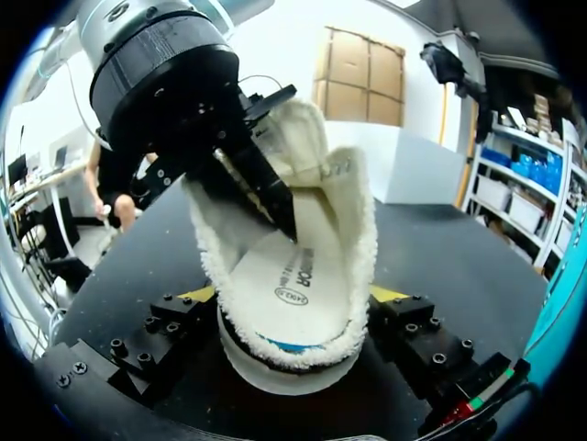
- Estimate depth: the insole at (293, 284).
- 10 centimeters
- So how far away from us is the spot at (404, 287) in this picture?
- 14 centimeters
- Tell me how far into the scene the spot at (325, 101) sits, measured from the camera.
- 121 centimeters
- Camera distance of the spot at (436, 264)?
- 17 centimeters
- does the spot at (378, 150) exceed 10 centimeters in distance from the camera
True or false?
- True
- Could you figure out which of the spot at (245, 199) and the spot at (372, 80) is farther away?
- The spot at (372, 80)
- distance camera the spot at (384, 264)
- 17 centimeters
